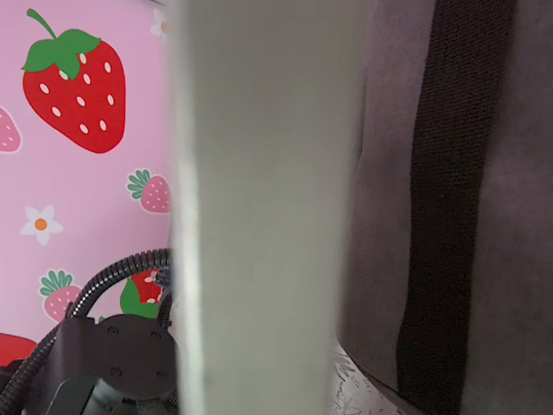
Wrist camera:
* **3D distance between pixel (437, 259) and pixel (96, 392):** 16 centimeters
* **3D distance between pixel (468, 275) and pixel (126, 235):** 71 centimeters
* **estimated depth of pixel (486, 78):** 17 centimeters
* **pixel (486, 78) to pixel (503, 237) straight line:** 5 centimeters
* **pixel (437, 259) distance to camera:** 18 centimeters
* **camera range to pixel (96, 392):** 19 centimeters
* **foreground pick, pixel (503, 237) vs pixel (126, 235):** pixel (503, 237)
* **pixel (468, 275) distance from viewpoint:** 16 centimeters
